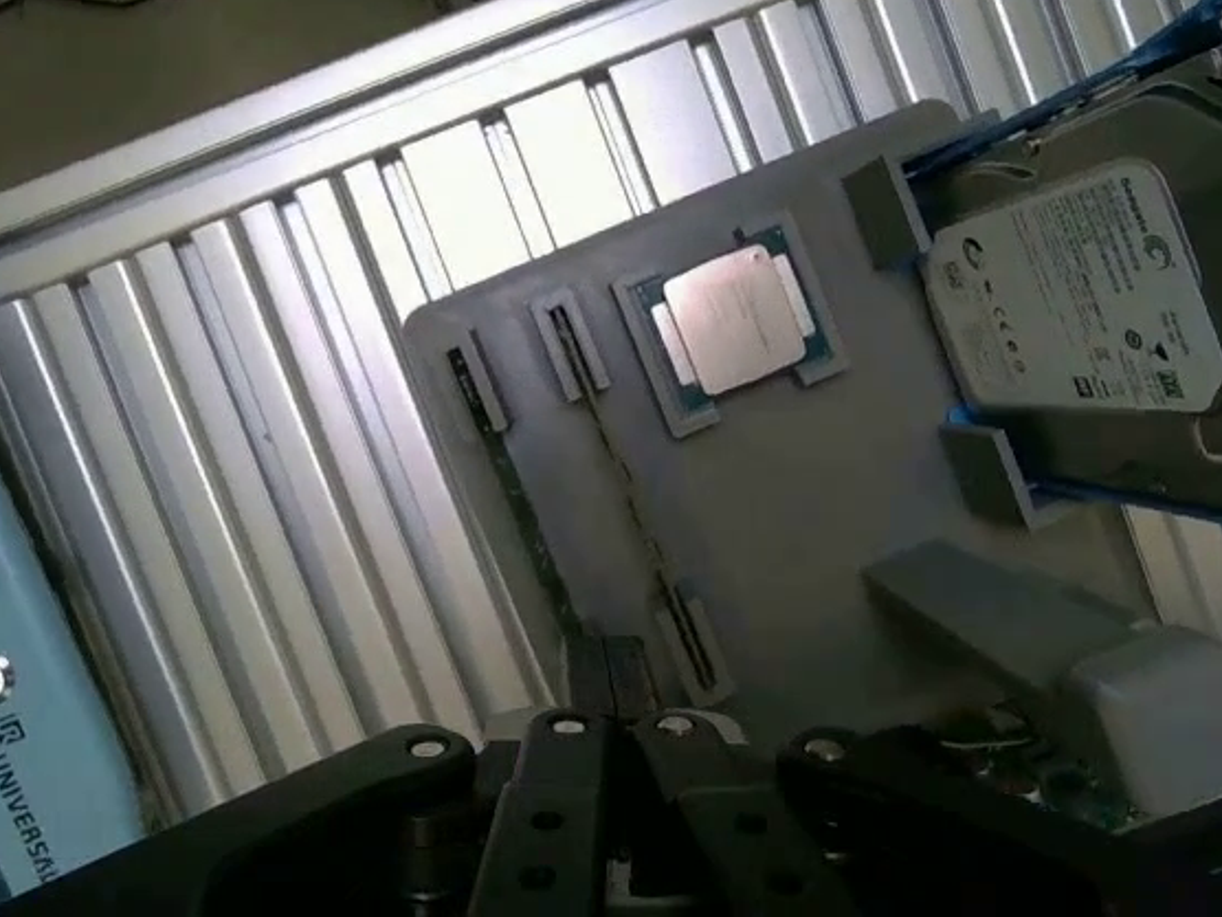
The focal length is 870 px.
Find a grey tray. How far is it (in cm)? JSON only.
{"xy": [825, 524], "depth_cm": 30.4}
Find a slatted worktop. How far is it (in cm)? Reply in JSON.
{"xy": [278, 500], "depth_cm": 31.6}
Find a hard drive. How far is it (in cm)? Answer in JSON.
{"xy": [1089, 291], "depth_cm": 21.3}
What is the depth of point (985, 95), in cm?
30.7
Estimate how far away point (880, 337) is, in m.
0.302
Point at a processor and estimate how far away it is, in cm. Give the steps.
Pixel: (737, 324)
Endpoints: (666, 349), (790, 297)
Span in the image = √((790 - 666)² + (349 - 297)²) = 134 px
Physical span ≈ 4.5 cm
Depth = focal length × physical span / span in the image = 870 × 4.5 / 134 = 29.2 cm
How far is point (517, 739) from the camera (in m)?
0.110
